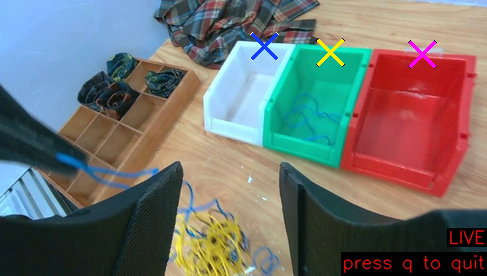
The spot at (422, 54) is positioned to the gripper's right.
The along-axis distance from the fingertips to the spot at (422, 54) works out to 222 mm.
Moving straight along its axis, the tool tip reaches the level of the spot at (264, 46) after 335 mm.
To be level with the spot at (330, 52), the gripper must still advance 277 mm.
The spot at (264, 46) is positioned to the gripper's right.
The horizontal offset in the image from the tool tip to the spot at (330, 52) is 148 mm right.
